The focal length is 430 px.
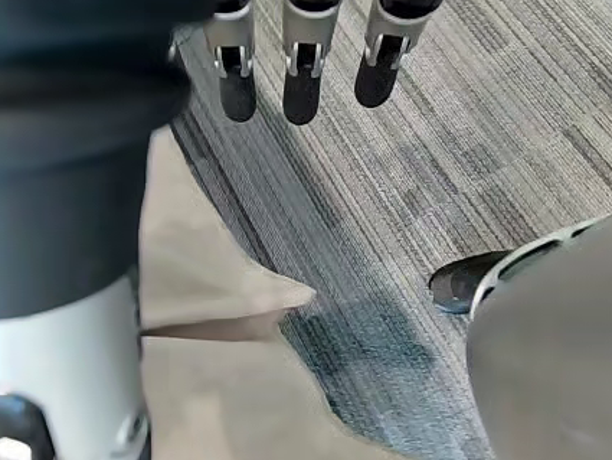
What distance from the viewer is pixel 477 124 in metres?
0.598

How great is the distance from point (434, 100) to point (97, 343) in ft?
2.041

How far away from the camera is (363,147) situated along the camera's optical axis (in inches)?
24.75

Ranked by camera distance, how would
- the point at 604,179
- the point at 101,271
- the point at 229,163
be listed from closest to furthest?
1. the point at 101,271
2. the point at 604,179
3. the point at 229,163

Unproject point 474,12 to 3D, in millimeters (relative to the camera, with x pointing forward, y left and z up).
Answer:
(626, -235, 306)

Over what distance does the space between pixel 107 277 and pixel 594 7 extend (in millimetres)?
728

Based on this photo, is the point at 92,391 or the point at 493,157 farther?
the point at 493,157

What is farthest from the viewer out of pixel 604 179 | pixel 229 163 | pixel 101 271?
pixel 229 163

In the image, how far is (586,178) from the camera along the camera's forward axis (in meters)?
0.556

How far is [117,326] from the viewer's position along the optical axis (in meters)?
0.069

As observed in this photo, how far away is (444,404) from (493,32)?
1.627 ft

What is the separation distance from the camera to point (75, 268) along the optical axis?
2.29 inches

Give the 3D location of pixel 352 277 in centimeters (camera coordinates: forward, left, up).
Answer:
(59.9, -6.2, -6.4)

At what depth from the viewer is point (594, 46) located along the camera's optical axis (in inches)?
22.90

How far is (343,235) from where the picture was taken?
0.612 m

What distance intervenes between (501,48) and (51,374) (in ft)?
2.226

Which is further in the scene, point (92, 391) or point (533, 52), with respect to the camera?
point (533, 52)

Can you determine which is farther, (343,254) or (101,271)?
(343,254)

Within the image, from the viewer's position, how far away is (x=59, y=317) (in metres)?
0.060

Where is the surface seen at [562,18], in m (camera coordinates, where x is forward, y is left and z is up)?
(0.597, -0.337, 0.281)

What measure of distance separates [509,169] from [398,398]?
0.324 meters

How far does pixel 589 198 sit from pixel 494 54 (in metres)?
0.226

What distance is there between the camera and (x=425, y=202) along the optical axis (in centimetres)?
59.4
